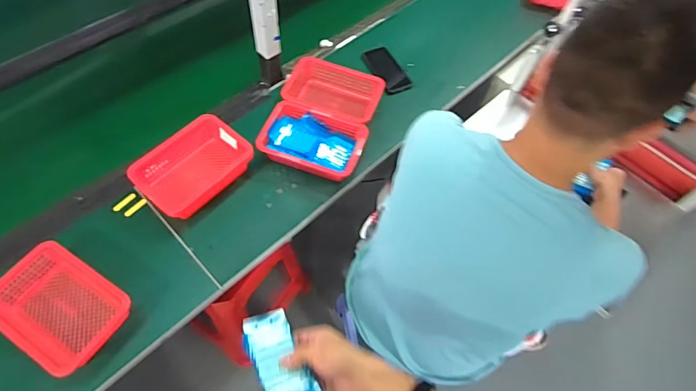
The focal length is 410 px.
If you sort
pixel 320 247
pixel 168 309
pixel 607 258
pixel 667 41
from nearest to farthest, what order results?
pixel 667 41 → pixel 607 258 → pixel 168 309 → pixel 320 247

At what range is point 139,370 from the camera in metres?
1.39

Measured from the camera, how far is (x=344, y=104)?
3.445ft

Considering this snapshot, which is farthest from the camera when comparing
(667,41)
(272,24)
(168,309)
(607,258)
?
(272,24)

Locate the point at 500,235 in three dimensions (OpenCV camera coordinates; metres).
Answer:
(0.226, 0.058, 0.612)

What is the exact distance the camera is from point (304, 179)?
932 millimetres

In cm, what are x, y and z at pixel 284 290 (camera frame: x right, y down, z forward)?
(-19.7, 29.4, 128.6)

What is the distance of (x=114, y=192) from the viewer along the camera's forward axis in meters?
0.88

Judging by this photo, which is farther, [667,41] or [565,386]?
[565,386]

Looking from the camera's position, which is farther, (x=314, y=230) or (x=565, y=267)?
(x=314, y=230)

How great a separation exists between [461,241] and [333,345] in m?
0.26

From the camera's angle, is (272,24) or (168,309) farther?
(272,24)

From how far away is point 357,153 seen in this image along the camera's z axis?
0.89m

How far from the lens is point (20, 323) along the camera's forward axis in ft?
2.31

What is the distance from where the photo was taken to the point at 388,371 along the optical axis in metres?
0.49

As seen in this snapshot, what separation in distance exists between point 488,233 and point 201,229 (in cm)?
55.9

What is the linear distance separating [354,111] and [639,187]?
0.81m

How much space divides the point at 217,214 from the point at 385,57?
0.62 meters

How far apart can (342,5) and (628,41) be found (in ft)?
4.02

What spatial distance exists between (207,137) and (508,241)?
656 mm

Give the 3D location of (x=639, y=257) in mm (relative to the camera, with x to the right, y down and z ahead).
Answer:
(429, 91, 610)

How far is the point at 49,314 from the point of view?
73.8 cm

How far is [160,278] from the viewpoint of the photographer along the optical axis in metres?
0.85
